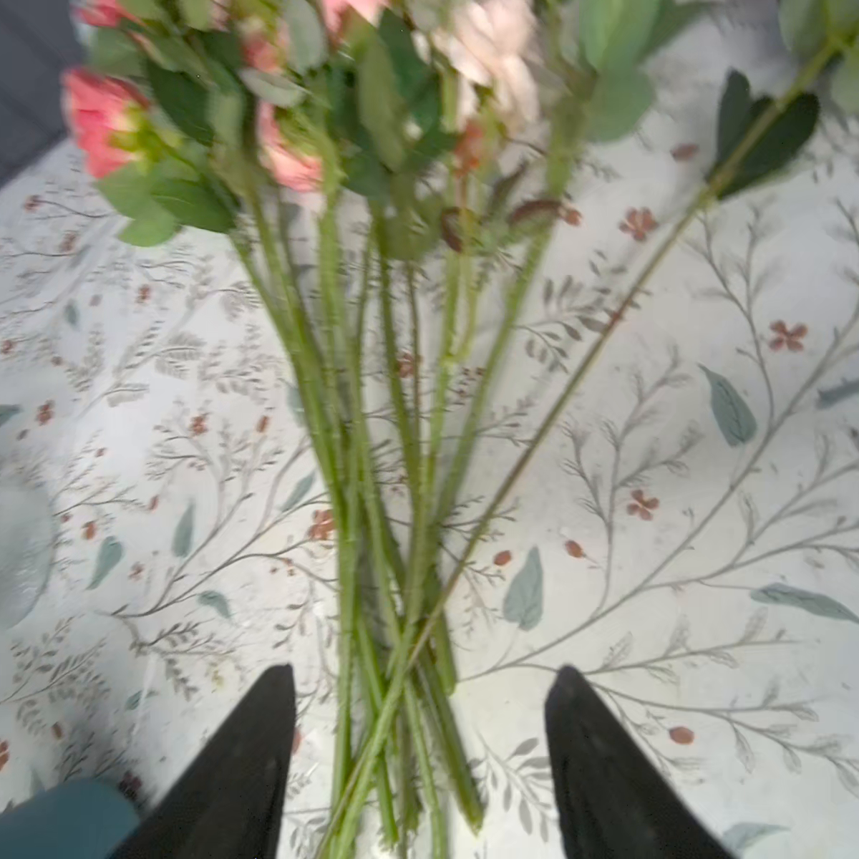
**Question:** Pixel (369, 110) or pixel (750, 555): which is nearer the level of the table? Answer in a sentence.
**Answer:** The one that's lower is pixel (750, 555).

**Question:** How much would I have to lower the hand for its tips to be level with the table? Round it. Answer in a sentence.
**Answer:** The fingertips are 12 cm off the table.

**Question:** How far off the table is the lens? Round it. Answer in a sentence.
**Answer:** The lens's height over the table is 22 cm.

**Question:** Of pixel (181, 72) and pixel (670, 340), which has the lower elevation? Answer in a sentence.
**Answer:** Of pixel (181, 72) and pixel (670, 340), pixel (670, 340) is lower.

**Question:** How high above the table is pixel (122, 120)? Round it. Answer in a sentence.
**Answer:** Pixel (122, 120) is 4 cm above the table.

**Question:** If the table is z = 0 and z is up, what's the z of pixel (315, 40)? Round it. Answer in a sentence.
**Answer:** Pixel (315, 40) is 6 cm above the table.

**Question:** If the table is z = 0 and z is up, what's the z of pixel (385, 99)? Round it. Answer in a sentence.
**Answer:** Relative to the table, the height of pixel (385, 99) is 6 cm.

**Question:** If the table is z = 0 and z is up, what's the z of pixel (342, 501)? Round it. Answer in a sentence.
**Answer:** Measured up from the table, pixel (342, 501) is at 2 cm.

